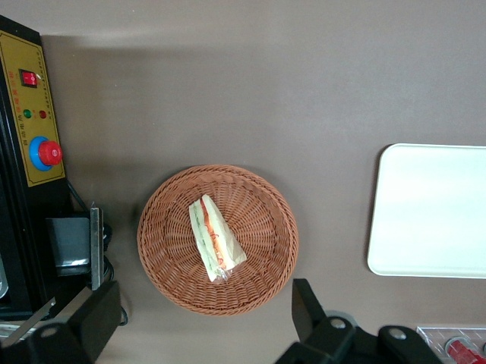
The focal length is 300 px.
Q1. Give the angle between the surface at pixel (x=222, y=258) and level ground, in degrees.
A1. 39

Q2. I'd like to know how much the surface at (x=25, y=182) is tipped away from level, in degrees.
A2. 85

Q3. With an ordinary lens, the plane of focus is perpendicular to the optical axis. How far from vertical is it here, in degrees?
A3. 79

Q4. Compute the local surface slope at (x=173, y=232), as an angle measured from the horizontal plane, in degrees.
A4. 1

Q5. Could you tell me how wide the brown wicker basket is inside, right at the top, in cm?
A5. 27.4

